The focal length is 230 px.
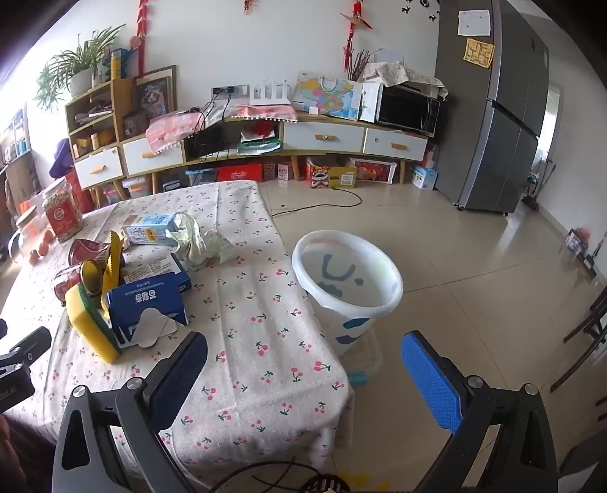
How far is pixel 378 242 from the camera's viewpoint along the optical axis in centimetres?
94.4

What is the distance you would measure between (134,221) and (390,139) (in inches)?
54.55

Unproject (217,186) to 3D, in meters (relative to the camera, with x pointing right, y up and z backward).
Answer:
(-0.217, 0.201, -0.529)

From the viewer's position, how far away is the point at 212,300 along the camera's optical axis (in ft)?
0.92

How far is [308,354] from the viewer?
0.24 meters

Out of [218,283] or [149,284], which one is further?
[218,283]

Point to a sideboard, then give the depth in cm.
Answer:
(324, 144), 117.8 cm

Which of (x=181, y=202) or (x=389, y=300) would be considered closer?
(x=389, y=300)

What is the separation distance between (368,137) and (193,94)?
1091 mm

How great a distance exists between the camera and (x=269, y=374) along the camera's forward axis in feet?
0.71

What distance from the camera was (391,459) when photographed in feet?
1.20

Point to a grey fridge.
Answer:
(493, 106)

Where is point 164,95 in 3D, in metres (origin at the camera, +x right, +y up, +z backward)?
(-0.847, 1.028, -0.927)

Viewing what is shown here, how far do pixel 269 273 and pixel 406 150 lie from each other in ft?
4.58

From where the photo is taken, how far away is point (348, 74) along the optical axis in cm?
107.8

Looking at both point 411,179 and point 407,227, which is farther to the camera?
point 411,179

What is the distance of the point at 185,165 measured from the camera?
1112 millimetres

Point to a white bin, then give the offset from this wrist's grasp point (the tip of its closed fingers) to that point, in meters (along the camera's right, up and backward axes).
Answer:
(347, 279), offset (0.088, 0.010, -0.352)

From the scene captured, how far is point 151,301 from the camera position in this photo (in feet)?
0.74

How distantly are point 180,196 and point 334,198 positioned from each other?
34.49 inches
